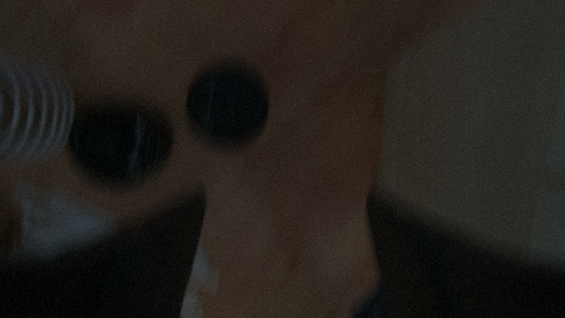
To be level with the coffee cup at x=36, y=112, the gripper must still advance 11.3 cm.
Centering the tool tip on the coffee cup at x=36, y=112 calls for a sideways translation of 22.3 cm left.
